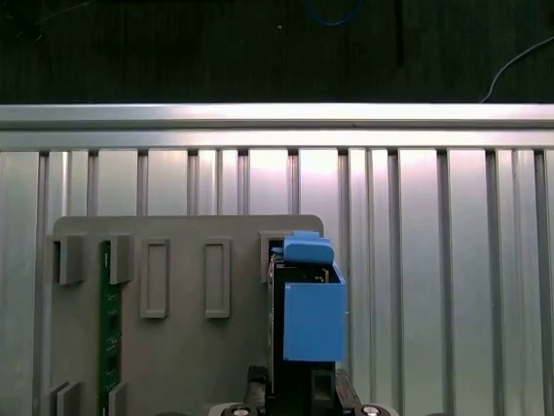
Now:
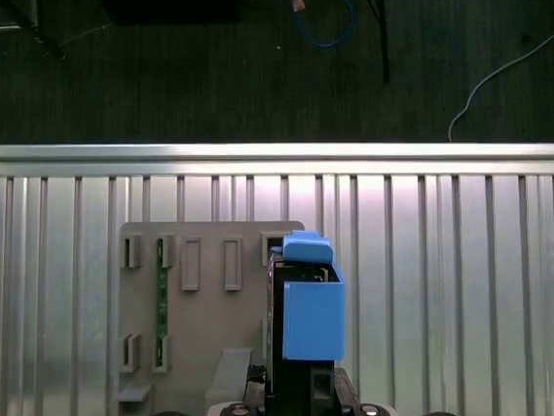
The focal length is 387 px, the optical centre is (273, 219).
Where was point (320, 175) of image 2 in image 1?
[345, 149]
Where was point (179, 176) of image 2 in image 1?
[141, 151]
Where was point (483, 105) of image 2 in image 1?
[508, 91]
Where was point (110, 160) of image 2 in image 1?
[43, 128]
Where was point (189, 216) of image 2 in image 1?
[154, 208]
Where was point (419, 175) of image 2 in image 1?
[486, 150]
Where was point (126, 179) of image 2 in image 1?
[63, 155]
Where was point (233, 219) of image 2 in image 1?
[218, 213]
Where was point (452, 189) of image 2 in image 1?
[533, 169]
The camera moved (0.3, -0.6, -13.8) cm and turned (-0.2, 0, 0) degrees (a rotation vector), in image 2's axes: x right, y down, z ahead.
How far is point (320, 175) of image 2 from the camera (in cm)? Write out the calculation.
Same point in image 1: (345, 149)
Lens distortion: small
Corrected for the turn = (345, 149) rotated by (0.2, 0, 0) degrees = (345, 148)
Parallax in y = 148 - 175 = -27 px
Pixels from centre = 148 - 219 = -71 px
Depth = (focal length × move down - pixels from centre × move ahead) / parallax = (387 × (-0.6) - (-71) × (-13.8)) / (-27) = (-232.2 - 979.8) / (-27) = -1212 / (-27) = 44.9 cm
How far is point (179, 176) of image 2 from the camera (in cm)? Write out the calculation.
Same point in image 1: (141, 151)
Lens distortion: small
Corrected for the turn = (141, 151) rotated by (0.2, 0, 0) degrees = (141, 150)
Parallax in x = 141 - 179 = -38 px
Pixels from centre = 141 - 273 = -132 px
Depth = (focal length × move right - pixels from centre × move ahead) / parallax = (387 × 0.3 - (-132) × (-13.8)) / (-38) = (116.1 - 1821.6) / (-38) = -1705.5 / (-38) = 44.9 cm
